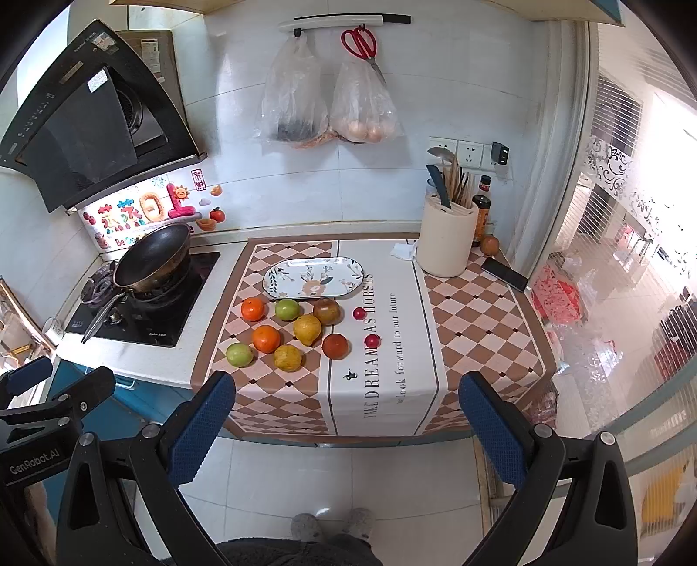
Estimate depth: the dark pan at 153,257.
760 mm
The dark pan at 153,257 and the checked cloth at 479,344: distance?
1041 mm
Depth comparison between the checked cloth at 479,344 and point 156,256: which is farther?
point 156,256
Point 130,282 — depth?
658 mm
